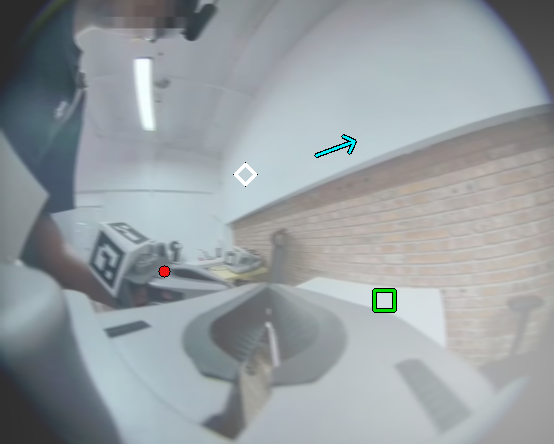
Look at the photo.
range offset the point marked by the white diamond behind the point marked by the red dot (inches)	60.5
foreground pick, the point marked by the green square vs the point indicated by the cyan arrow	point marked by the green square
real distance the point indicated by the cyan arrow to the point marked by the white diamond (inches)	54.4
